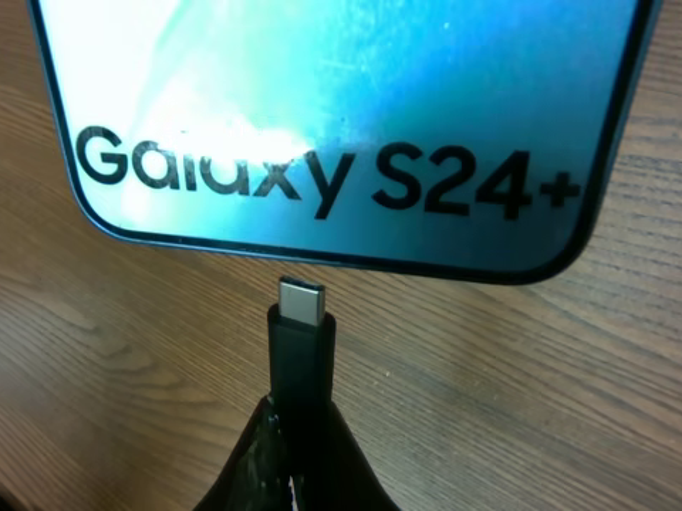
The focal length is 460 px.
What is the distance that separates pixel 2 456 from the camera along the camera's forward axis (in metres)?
0.423

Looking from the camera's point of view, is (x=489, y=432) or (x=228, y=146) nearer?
(x=228, y=146)

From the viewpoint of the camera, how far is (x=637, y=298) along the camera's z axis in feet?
0.832

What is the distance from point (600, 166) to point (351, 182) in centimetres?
2.9

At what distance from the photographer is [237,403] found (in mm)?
334

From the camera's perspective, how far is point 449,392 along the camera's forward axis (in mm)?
284

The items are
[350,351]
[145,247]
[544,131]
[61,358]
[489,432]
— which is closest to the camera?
[544,131]

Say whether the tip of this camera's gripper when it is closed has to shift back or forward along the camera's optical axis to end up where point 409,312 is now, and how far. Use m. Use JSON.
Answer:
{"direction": "forward", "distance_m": 0.199}

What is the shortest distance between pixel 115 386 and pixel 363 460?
0.372 meters

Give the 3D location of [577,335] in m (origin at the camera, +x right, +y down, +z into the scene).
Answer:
(0.130, 0.044, 0.262)

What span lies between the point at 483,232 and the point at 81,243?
41.6 centimetres

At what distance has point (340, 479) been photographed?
62 millimetres

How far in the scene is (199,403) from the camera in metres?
0.345

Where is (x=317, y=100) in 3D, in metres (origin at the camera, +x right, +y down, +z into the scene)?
(-0.003, -0.020, 0.058)

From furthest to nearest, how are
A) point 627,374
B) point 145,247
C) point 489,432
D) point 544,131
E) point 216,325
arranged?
point 145,247
point 216,325
point 489,432
point 627,374
point 544,131

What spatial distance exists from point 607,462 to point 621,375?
0.155ft

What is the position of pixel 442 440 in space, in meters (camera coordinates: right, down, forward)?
(0.061, 0.113, 0.285)

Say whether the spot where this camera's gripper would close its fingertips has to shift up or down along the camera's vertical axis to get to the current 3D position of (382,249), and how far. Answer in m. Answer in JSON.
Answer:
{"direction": "up", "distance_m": 0.035}

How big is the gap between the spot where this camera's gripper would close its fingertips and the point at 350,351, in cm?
21.4

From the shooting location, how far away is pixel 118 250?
379 millimetres

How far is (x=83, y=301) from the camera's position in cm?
39.2

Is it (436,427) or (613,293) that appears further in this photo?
(436,427)

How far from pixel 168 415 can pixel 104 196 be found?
33.4 cm

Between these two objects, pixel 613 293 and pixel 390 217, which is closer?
pixel 390 217

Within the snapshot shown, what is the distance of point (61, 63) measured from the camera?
6.0 cm

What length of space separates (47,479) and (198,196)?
468 millimetres

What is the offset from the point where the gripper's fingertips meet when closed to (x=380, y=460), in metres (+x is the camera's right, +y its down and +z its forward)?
(0.031, 0.097, 0.203)
